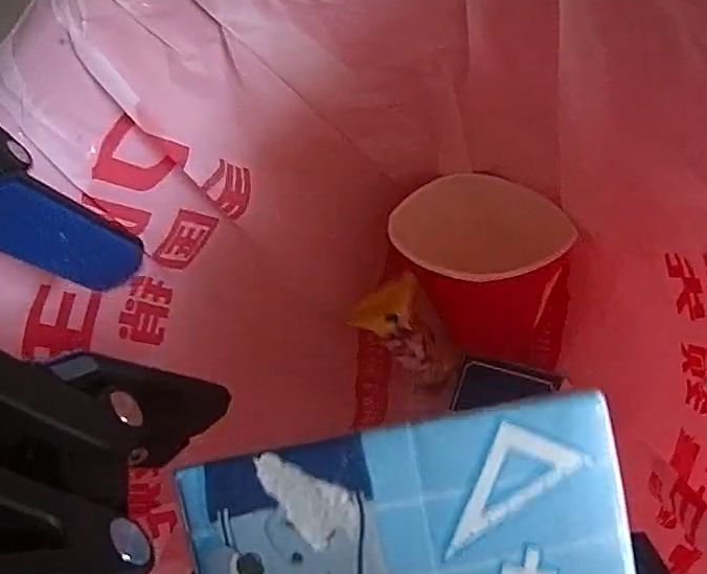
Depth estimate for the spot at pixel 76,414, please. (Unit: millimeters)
83
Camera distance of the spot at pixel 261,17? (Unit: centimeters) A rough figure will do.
17
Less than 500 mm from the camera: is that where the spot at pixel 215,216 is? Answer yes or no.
Yes.
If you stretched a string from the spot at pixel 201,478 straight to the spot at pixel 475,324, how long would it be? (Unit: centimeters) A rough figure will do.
22
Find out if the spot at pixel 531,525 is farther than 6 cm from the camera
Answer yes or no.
Yes.
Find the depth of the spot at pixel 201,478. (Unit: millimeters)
86
